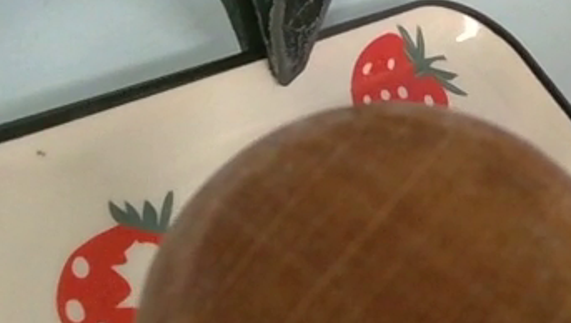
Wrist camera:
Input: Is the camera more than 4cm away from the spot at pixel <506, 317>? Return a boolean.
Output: true
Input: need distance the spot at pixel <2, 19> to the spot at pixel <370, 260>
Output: 21.1cm
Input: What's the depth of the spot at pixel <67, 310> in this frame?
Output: 19.8cm
